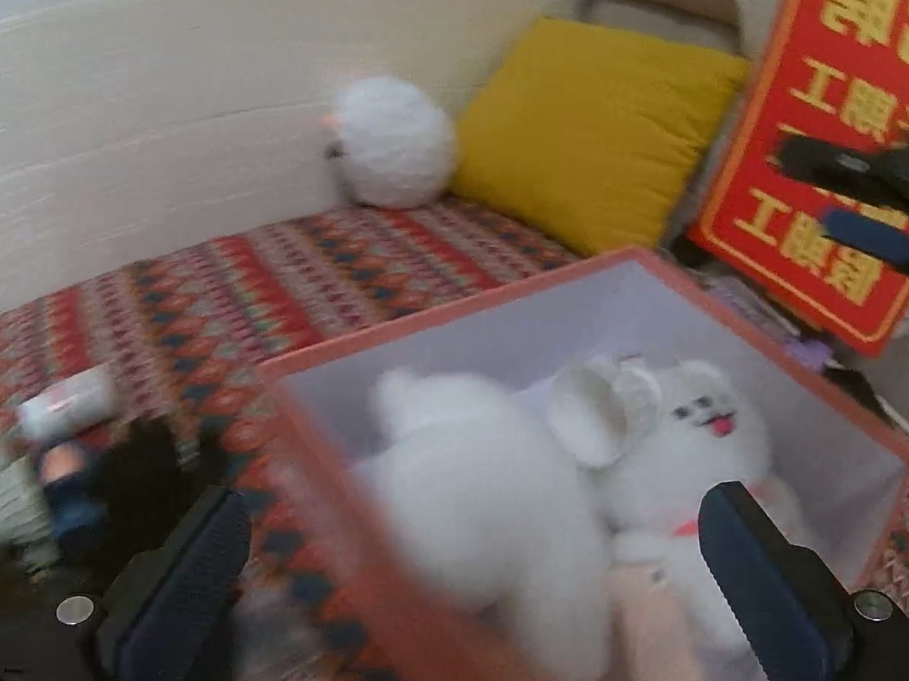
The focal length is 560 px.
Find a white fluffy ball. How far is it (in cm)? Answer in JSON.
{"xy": [397, 153], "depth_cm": 67.8}
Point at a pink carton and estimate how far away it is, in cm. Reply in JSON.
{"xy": [654, 667], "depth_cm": 24.5}
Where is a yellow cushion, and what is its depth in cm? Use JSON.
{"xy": [594, 131], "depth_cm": 69.0}
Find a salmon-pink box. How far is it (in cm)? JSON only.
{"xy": [631, 312], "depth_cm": 48.7}
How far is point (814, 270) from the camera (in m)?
0.599
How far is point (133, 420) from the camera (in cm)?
38.3
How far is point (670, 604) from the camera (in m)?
0.273
